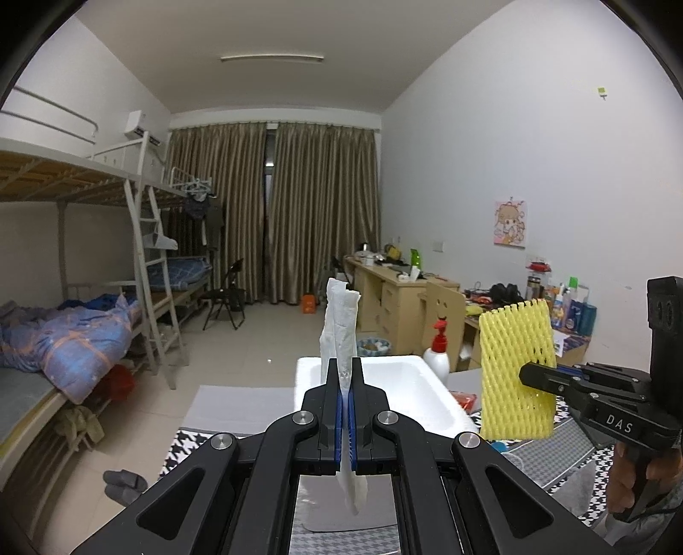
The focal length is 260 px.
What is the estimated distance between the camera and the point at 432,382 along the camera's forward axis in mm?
295

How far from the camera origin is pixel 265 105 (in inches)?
120.86

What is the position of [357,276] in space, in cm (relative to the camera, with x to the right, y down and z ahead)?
(17.0, -24.4, 301.6)

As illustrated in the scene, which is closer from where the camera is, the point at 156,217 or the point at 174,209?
the point at 156,217

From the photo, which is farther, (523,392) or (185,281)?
(185,281)

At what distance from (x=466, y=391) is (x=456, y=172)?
2.03m

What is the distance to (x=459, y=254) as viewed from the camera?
2.01 metres

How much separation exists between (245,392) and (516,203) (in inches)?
68.92

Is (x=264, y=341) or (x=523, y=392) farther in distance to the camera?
(x=264, y=341)

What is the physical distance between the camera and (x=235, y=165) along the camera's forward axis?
319.2cm

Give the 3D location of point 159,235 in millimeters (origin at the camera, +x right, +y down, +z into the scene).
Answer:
(-1340, -449, 1547)

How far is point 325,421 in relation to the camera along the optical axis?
0.08m

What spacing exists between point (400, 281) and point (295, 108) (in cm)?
322.2

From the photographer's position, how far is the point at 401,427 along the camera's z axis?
0.07m

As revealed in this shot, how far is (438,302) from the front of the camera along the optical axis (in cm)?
131.7

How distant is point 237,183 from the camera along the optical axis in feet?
10.73

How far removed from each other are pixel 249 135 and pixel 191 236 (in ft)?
5.58
